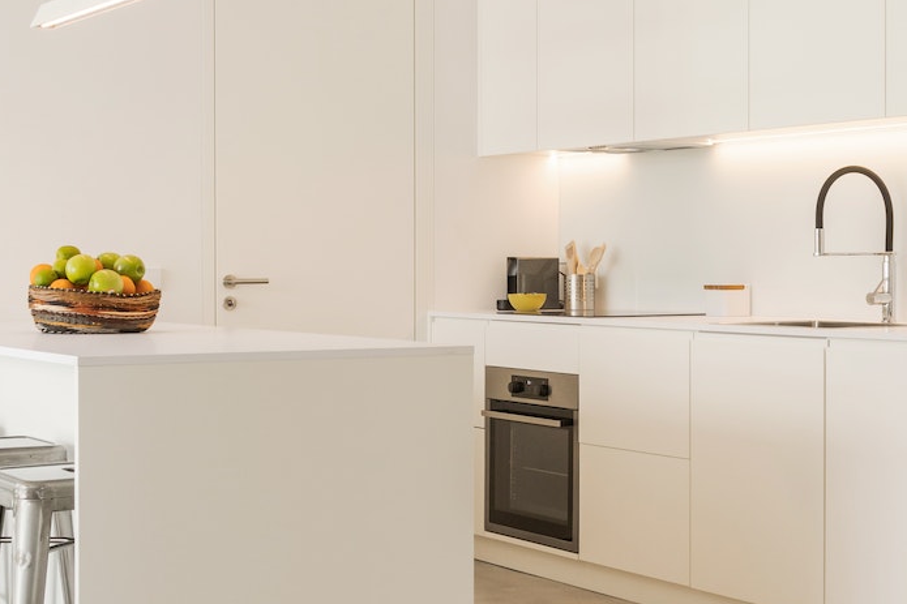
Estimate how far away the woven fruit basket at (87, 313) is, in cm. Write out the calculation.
Edges: (28, 305), (159, 308)
True size ≈ 35.3 cm
Size in pixels = √((159 − 28)² + (308 − 305)²) = 131 px
Focal length ≈ 1720 px
Distance from the camera = focal length × true size ÷ size in pixels = 1720 × 35.3 ÷ 131 = 463.5 cm
